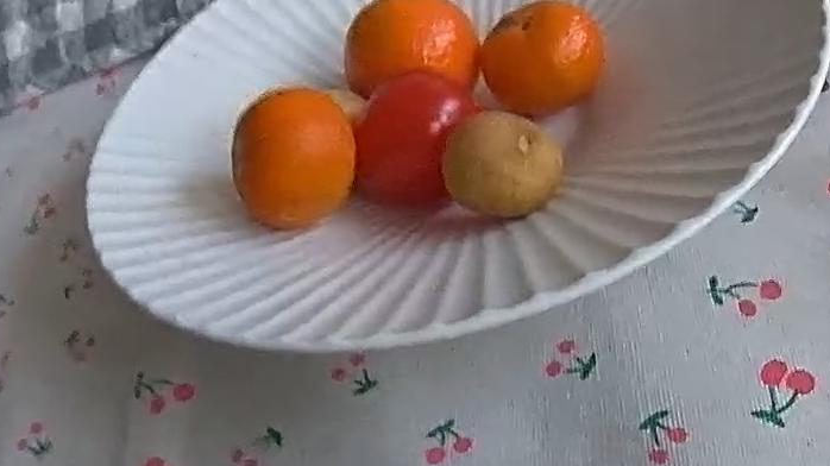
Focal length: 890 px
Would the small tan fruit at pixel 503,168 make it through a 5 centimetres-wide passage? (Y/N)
Y
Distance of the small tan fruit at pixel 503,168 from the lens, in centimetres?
20.8
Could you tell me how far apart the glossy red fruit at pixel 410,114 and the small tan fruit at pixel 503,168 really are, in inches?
1.3
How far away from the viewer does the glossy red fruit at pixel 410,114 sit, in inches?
8.9
